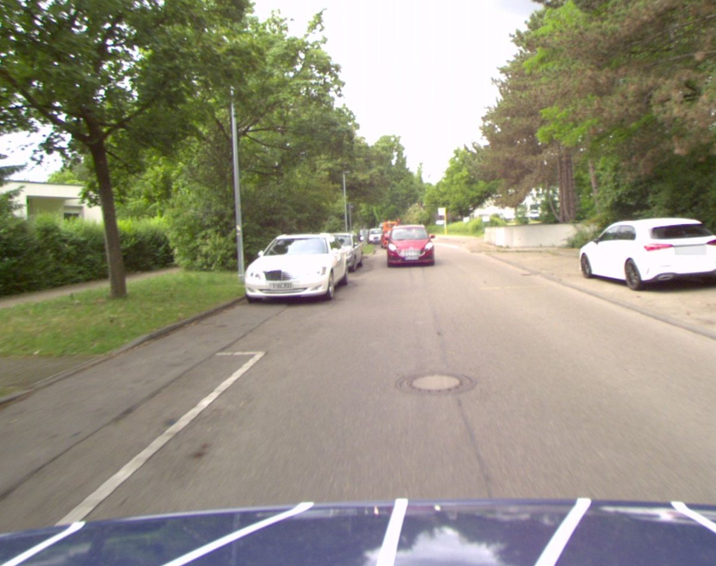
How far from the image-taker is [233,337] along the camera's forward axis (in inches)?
353

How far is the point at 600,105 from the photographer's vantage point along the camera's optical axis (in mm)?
12586

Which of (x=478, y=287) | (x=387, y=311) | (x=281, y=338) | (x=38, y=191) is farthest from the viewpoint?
(x=38, y=191)

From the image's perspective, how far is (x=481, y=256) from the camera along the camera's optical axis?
26730 millimetres

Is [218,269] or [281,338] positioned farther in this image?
[218,269]

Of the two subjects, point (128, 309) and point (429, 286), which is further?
point (429, 286)

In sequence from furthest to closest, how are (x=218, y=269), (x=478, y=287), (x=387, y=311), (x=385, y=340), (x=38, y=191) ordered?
(x=38, y=191)
(x=218, y=269)
(x=478, y=287)
(x=387, y=311)
(x=385, y=340)

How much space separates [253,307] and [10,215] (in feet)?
35.3

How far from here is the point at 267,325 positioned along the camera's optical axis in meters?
9.82

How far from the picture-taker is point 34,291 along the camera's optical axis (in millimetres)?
16328

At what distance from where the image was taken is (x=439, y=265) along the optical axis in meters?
22.5

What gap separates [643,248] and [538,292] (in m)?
3.02

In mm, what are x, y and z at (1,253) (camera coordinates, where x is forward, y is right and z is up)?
(15312, -9421, 856)

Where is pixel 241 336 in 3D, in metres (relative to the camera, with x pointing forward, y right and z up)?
(8.95, -1.80, -0.82)

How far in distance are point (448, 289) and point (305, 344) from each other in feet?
23.1

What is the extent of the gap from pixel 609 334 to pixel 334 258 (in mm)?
6739

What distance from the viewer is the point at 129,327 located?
9.30m

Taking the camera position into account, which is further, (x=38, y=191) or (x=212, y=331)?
(x=38, y=191)

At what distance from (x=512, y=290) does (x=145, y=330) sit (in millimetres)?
8453

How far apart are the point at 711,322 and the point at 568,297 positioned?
3892 millimetres

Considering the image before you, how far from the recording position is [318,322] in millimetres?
9954

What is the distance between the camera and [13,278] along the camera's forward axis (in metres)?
15.7

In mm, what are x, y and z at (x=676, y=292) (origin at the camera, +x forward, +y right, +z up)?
(10946, 6808, -188)
